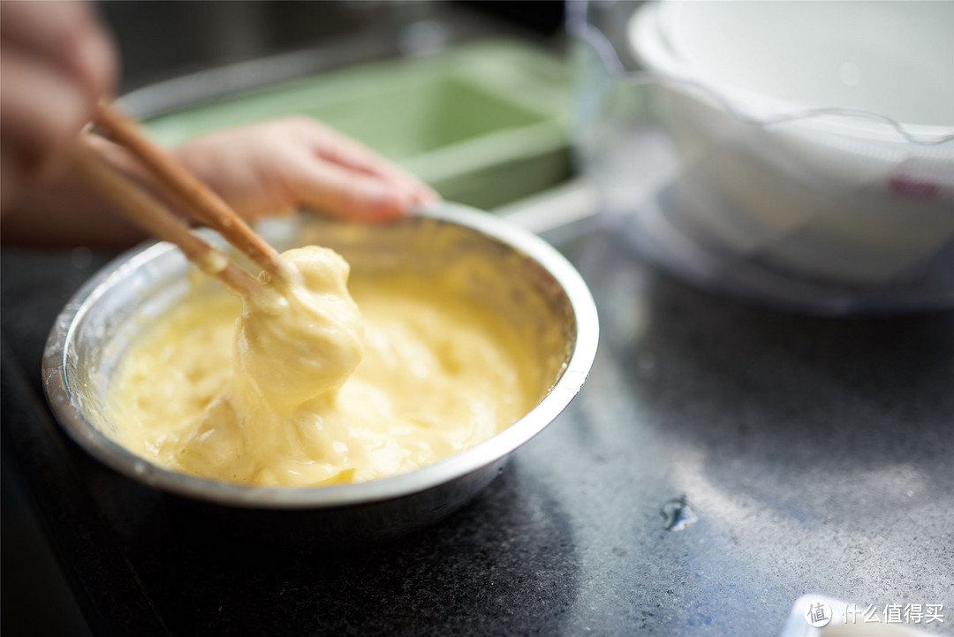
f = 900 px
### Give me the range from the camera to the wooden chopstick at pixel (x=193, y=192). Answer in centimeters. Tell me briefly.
30.4 cm.

